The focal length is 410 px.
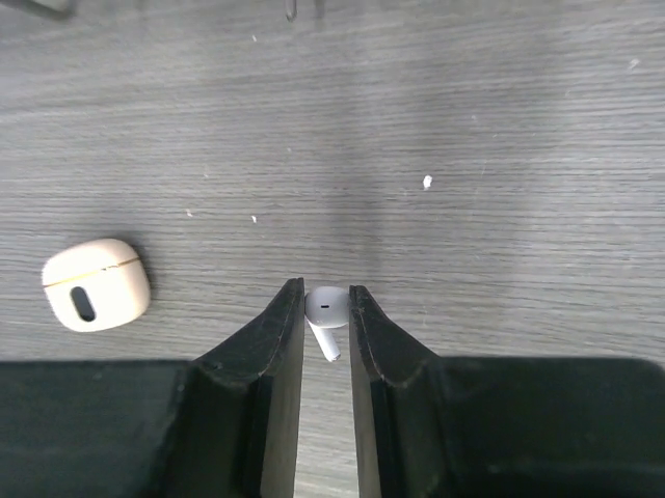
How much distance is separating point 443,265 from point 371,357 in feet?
0.316

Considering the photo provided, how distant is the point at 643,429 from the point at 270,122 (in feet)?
0.559

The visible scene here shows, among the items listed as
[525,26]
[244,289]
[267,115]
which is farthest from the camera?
[244,289]

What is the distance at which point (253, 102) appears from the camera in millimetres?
178

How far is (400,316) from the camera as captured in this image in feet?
0.594

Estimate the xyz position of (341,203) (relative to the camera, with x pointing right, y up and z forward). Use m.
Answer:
(0.003, 0.019, 0.177)

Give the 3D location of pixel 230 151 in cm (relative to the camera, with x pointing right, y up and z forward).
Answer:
(-4.7, 4.4, 18.5)

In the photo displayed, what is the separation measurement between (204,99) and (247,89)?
0.022 meters

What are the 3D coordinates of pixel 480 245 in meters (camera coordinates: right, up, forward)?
(0.060, 0.001, 0.166)

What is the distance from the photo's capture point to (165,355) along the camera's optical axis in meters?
0.218

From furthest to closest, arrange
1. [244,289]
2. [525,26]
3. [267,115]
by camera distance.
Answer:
1. [244,289]
2. [267,115]
3. [525,26]

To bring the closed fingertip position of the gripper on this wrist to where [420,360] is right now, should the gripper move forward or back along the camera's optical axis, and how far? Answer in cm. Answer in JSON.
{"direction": "back", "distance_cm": 6.9}

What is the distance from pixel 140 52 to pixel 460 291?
180 mm

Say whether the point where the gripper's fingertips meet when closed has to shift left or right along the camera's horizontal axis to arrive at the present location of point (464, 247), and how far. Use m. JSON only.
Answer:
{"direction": "right", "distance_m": 0.057}

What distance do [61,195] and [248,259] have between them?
111mm

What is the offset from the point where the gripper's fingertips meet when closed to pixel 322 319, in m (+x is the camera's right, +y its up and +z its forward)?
(-0.001, -0.006, -0.009)

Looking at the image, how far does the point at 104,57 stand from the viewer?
0.191 meters

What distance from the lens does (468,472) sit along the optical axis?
38 mm

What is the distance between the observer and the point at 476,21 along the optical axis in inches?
5.91

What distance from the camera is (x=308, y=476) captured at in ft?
0.696

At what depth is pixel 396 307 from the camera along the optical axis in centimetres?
18.1

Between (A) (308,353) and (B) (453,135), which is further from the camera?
(A) (308,353)

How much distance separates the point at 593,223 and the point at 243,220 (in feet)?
0.480

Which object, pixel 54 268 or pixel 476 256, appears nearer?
pixel 476 256

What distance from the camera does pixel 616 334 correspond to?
0.160 m

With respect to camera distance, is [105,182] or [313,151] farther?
[105,182]

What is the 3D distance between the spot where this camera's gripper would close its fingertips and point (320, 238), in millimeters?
41
